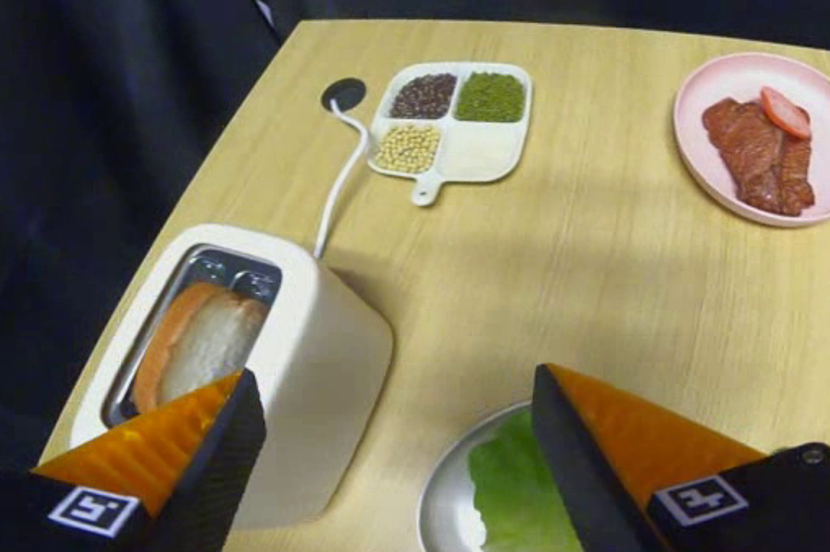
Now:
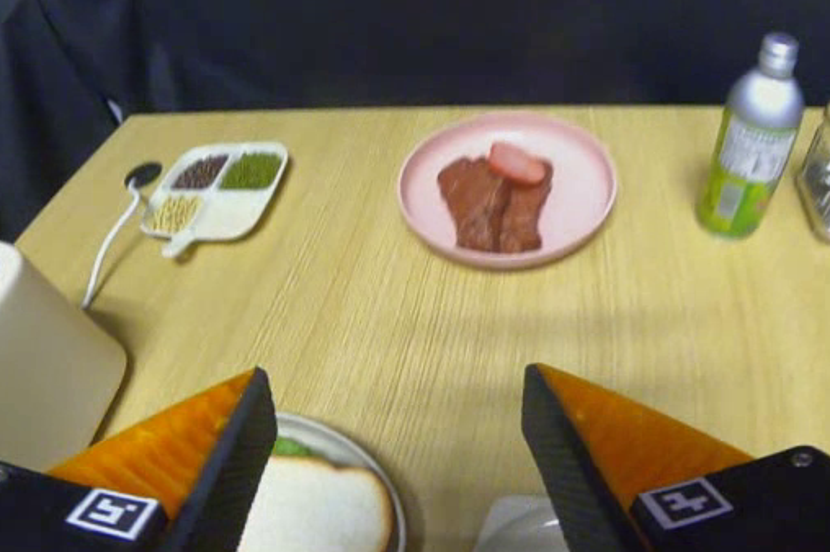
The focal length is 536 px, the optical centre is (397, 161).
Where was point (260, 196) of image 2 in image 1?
[512, 129]
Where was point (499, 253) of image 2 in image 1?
[782, 212]
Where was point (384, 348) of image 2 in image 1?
[681, 310]
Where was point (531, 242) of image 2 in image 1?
[807, 201]
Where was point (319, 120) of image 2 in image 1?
[544, 36]
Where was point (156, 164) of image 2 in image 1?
[355, 81]
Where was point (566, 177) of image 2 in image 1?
[825, 131]
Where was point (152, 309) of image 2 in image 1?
[403, 266]
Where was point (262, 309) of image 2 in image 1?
[539, 266]
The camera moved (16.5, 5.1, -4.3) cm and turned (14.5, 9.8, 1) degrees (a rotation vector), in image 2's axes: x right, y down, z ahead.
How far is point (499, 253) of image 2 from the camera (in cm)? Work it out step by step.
Same point in image 1: (782, 212)
Lens distortion: too large to triangulate
Depth by eye ≈ 41.5 cm
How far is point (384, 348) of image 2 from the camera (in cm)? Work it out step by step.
Same point in image 1: (681, 310)
Lens distortion: too large to triangulate
Depth by eye ≈ 37.7 cm
